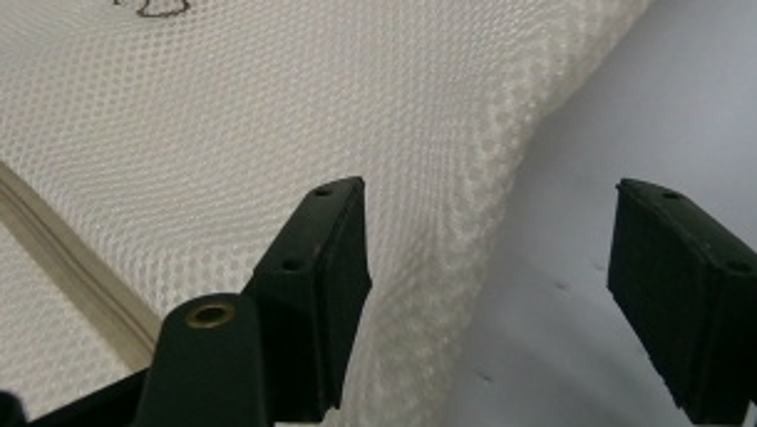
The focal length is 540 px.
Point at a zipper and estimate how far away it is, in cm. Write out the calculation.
Pixel: (98, 294)
Opposite edges: (17, 238), (51, 209)
Apparent span = √((51 - 17)² + (238 - 209)²) = 45 px
True span ≈ 1.5 cm
Depth = focal length × true span / apparent span = 540 × 1.5 / 45 = 18.0 cm
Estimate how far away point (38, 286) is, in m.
0.175
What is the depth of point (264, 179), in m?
0.176
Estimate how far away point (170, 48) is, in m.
0.213
